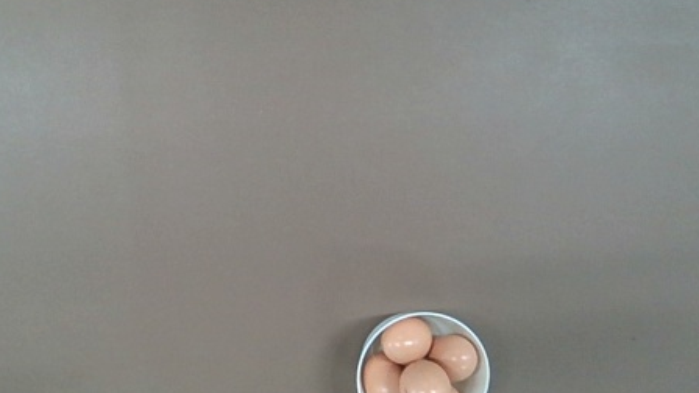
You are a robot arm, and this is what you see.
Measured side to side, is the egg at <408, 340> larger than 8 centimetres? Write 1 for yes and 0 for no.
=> 0
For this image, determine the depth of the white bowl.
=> 53.4 centimetres.
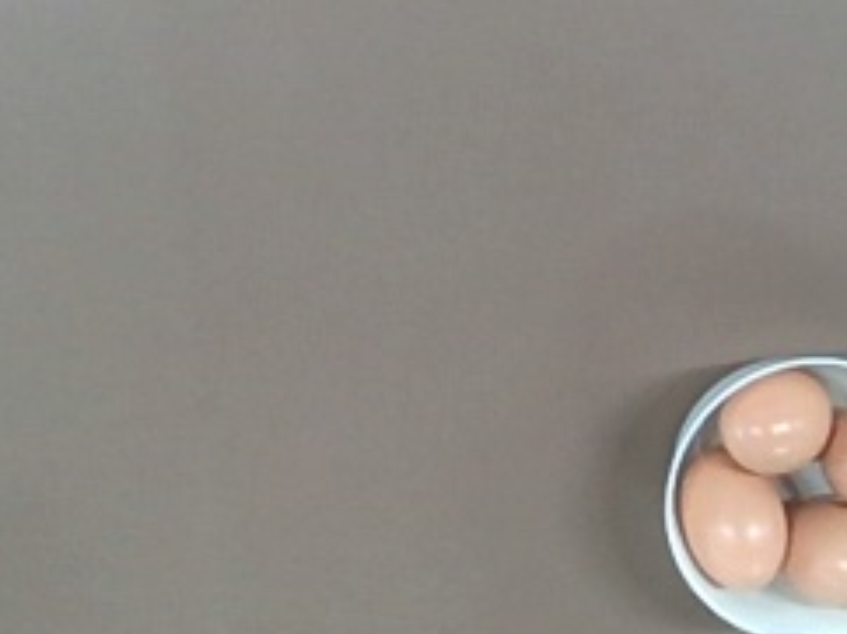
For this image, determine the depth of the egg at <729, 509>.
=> 53.3 centimetres.
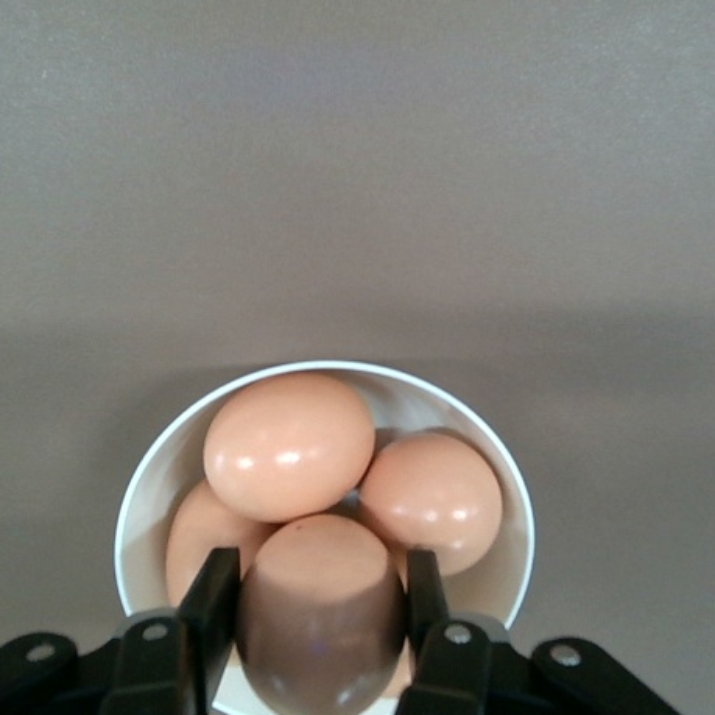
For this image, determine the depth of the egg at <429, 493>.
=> 16.3 centimetres.
